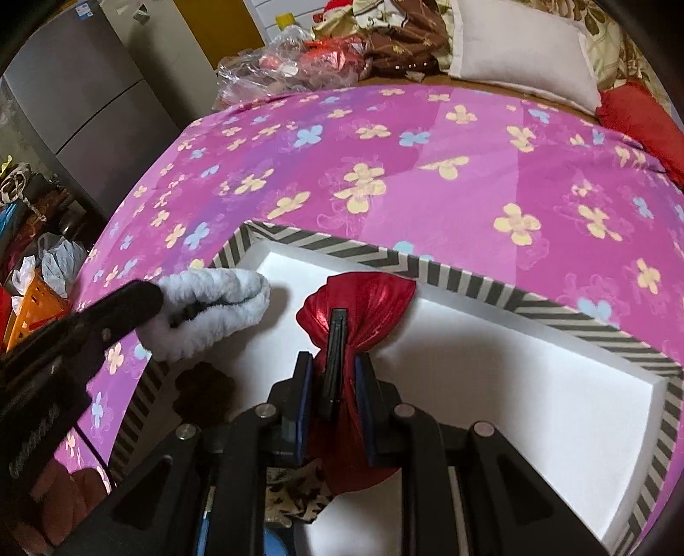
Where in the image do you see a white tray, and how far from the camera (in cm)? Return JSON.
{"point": [513, 300], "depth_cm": 10.7}
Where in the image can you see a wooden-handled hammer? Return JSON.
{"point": null}
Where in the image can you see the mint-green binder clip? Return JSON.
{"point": null}
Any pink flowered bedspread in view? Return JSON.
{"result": true}
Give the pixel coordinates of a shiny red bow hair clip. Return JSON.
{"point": [376, 296]}
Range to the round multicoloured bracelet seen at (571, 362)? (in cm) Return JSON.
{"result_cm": null}
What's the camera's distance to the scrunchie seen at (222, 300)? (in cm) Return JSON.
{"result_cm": 13.7}
